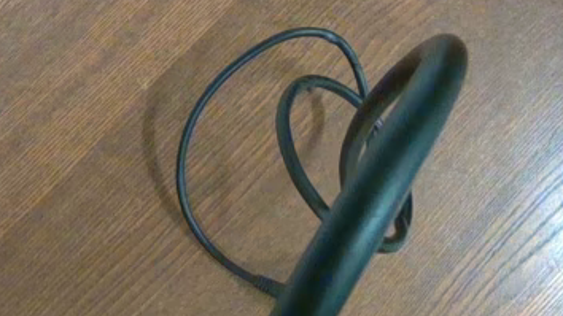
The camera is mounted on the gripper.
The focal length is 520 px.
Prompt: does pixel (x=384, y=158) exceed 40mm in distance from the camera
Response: Yep

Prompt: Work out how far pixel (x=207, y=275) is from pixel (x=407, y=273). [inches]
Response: 5.2in

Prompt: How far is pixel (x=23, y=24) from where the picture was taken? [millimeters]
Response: 360mm

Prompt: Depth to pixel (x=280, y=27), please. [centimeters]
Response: 37.0cm

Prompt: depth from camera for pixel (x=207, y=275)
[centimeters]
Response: 33.8cm

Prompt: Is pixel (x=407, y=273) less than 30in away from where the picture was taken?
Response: Yep

